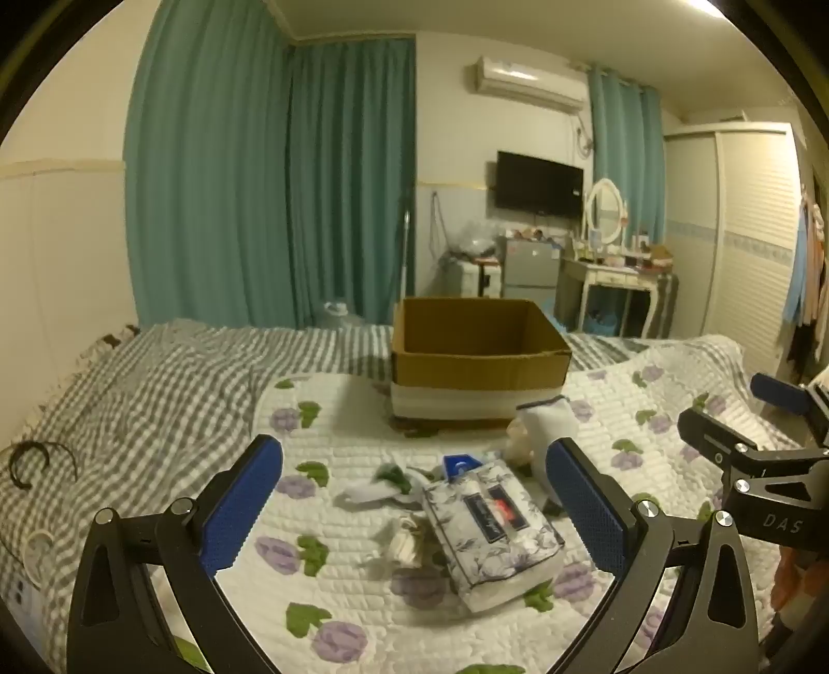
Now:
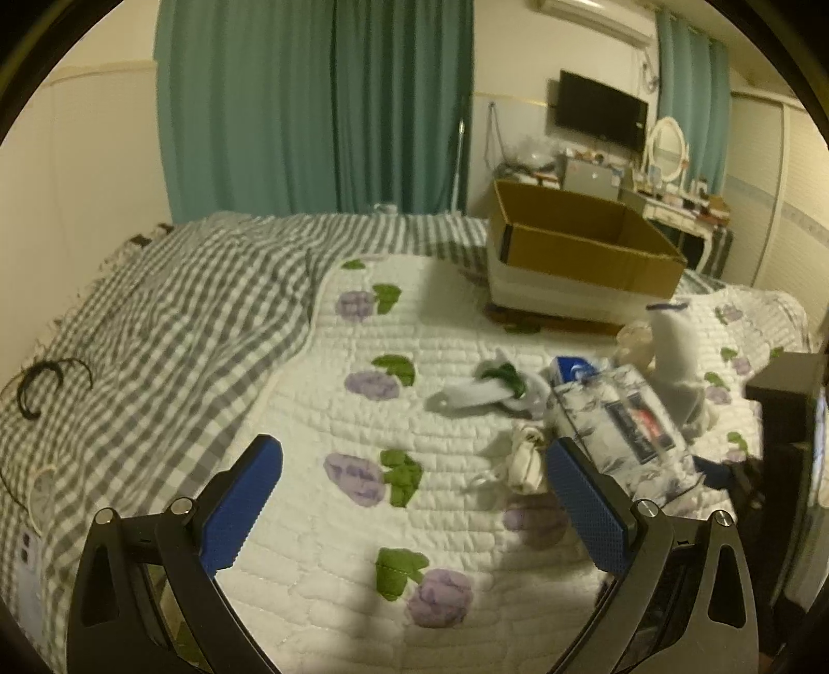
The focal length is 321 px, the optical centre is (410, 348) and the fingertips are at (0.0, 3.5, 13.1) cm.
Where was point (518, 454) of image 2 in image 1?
[394, 538]
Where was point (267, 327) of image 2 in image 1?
[215, 439]
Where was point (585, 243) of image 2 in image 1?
[462, 359]
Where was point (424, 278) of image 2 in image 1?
[340, 395]
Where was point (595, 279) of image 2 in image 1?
[478, 386]
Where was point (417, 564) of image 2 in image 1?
[320, 616]
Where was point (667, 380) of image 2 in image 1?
[541, 466]
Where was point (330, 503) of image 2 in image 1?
[256, 570]
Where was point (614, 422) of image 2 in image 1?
[470, 511]
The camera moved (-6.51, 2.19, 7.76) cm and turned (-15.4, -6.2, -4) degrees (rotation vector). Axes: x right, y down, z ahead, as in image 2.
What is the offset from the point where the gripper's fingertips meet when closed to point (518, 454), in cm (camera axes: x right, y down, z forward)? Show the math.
Same point in image 1: (394, 538)
Lens distortion: too large to triangulate
Depth ≈ 19.6 cm
Right of the camera ≈ 7.2 cm
Down from the camera ≈ 7.0 cm
From the fingertips = (right, down, depth) − fingertips = (7.2, 7.0, 19.6) − (0.0, 3.5, 13.1) = (7.2, 3.5, 6.5) cm
Would the fingertips close on that exact spot? no
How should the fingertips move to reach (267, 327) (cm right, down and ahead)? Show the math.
Same point in image 1: (215, 439)
Lens distortion: too large to triangulate
Depth ≈ 26.8 cm
Right of the camera ≈ -12.9 cm
Down from the camera ≈ -1.8 cm
From the fingertips = (right, down, depth) − fingertips = (-12.9, -1.8, 26.8) − (0.0, 3.5, 13.1) = (-12.9, -5.3, 13.7) cm
Would the fingertips close on that exact spot? no
